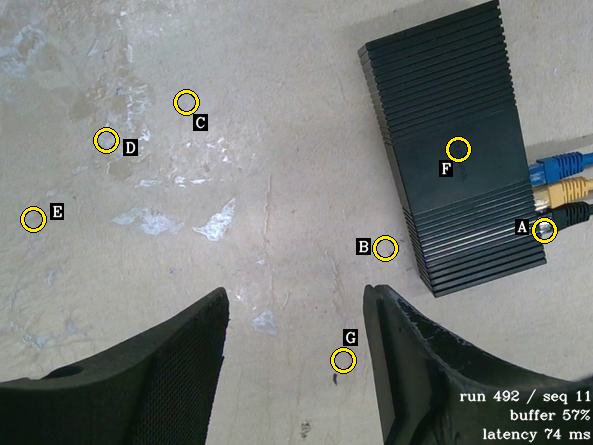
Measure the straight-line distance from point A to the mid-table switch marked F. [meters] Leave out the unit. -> 0.076
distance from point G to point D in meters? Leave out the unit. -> 0.197
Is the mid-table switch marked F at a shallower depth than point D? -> Yes
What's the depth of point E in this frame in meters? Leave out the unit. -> 0.245
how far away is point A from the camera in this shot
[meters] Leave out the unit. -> 0.217
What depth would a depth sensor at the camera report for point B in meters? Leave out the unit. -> 0.240
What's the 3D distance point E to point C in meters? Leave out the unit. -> 0.116
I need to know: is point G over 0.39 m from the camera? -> No
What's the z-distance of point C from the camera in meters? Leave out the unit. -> 0.223
